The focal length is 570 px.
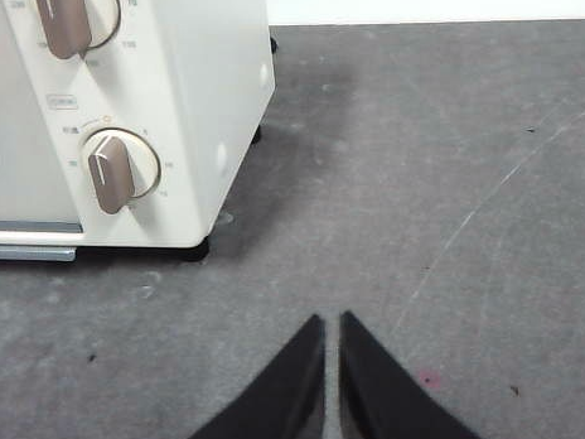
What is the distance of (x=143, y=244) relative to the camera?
304 millimetres

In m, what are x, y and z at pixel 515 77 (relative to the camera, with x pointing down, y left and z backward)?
(-0.133, -0.208, -0.517)

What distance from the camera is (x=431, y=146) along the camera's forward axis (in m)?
0.423

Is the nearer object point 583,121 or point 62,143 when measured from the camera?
point 62,143

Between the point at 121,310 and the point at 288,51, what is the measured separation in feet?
1.312

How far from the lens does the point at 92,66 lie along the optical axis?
24.6cm

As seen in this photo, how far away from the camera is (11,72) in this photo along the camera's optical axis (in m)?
0.258

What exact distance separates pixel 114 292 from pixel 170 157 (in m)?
0.094

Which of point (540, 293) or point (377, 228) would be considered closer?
point (540, 293)

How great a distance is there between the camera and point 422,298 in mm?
294

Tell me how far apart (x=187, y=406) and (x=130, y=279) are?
9.7 cm

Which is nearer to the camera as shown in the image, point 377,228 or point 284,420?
point 284,420

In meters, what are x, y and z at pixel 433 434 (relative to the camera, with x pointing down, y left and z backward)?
(0.028, -0.018, -0.075)

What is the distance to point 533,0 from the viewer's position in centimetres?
63.8

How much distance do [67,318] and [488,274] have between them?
0.732ft

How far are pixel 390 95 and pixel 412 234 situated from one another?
0.684 ft

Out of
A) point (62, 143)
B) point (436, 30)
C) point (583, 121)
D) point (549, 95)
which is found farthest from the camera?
point (436, 30)

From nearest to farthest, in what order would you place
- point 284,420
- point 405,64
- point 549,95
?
point 284,420, point 549,95, point 405,64

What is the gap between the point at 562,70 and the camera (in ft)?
1.714

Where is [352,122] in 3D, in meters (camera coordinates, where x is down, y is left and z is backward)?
(-0.080, -0.050, -0.467)

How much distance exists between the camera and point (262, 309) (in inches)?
11.77

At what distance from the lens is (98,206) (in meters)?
0.293

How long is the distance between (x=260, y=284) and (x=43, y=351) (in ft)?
0.360
